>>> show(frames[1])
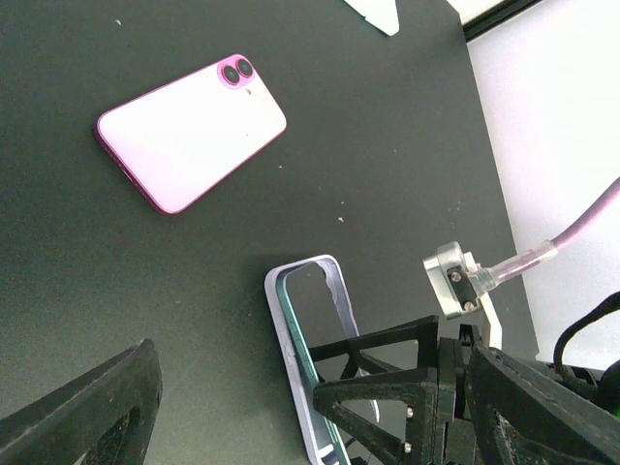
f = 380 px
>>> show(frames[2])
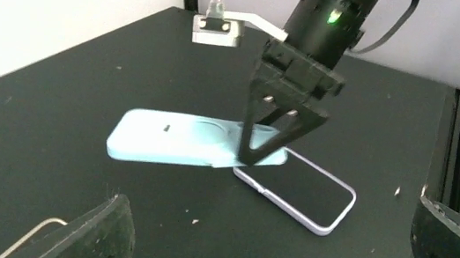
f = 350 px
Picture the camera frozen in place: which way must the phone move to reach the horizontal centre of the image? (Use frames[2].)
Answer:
left
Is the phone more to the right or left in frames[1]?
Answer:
left
